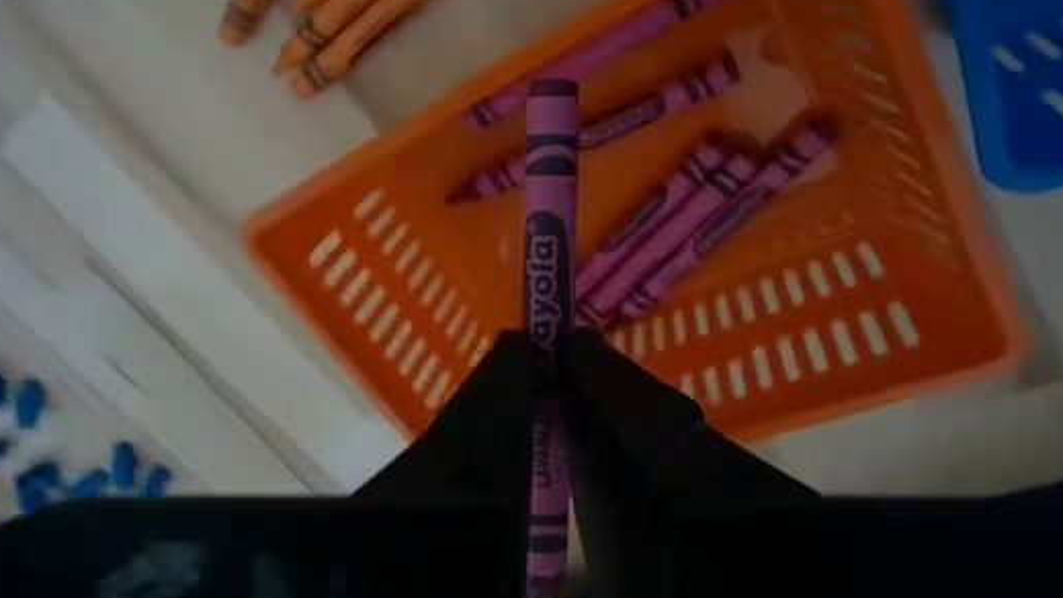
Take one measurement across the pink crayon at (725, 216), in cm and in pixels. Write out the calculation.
Physical size ≈ 8.0 cm
Edges: (621, 310), (829, 124)
Size in the image = √((829 - 621)² + (310 - 124)²) = 279 px
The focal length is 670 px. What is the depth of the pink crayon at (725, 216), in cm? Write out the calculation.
Distance from the camera = focal length · physical size / size in the image = 670 · 8.0 / 279 = 19.2 cm
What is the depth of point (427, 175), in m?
0.213
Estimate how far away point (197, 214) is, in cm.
24.3
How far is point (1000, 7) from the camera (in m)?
0.157
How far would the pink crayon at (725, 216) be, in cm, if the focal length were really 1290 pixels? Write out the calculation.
Distance from the camera = focal length · physical size / size in the image = 1290 · 8.0 / 279 = 37.0 cm
